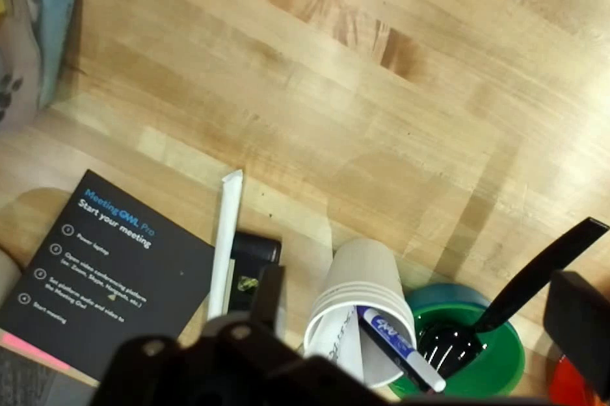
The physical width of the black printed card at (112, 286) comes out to 14.3cm.
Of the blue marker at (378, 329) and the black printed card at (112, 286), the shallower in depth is the blue marker.
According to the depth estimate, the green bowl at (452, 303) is 37.9cm from the camera.
